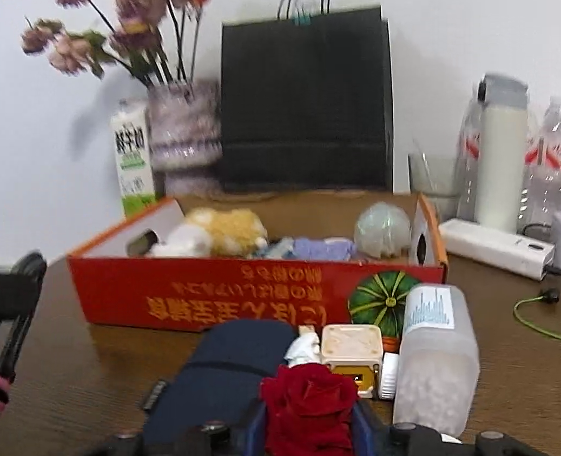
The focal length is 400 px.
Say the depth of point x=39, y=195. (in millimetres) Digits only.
965
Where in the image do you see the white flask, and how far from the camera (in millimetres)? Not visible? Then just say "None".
x=501, y=161, 464 mm
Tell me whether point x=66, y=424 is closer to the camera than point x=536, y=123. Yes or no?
Yes.
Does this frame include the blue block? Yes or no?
No.
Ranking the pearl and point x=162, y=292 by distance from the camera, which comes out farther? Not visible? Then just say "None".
None
